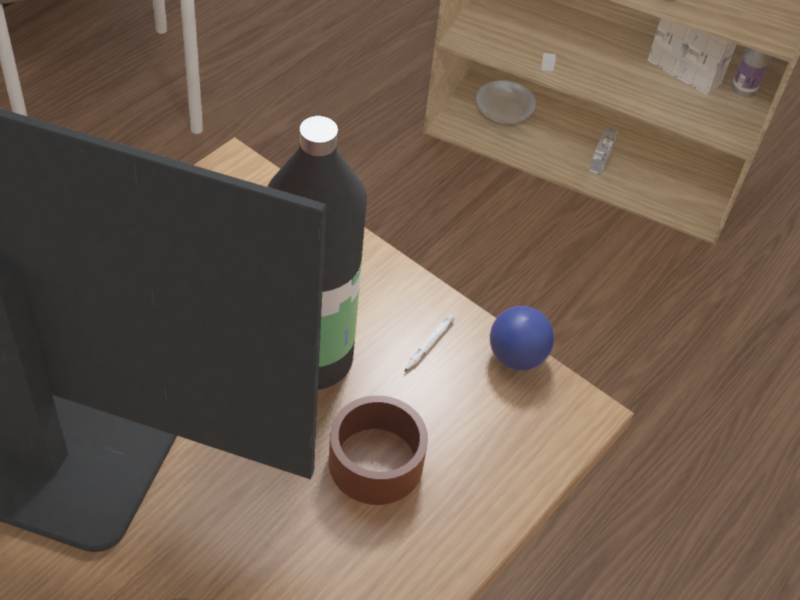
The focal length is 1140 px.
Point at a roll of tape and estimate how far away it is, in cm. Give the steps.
Pixel: (385, 420)
Opposite edges: (378, 395), (378, 504)
Size in pixels = 504 − 395 = 109 px
True size ≈ 10.2 cm
Depth = focal length × true size / size in pixels = 1140 × 10.2 / 109 = 106.7 cm
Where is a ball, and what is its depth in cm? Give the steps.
Pixel: (521, 338)
Opposite edges: (507, 309), (535, 366)
Size in pixels = √((535 − 507)² + (366 − 309)²) = 64 px
True size ≈ 6.4 cm
Depth = focal length × true size / size in pixels = 1140 × 6.4 / 64 = 114.0 cm
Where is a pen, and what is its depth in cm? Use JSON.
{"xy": [430, 341], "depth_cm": 118.1}
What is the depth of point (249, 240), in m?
0.75
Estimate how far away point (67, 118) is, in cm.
266.2
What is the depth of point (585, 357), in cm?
234.7
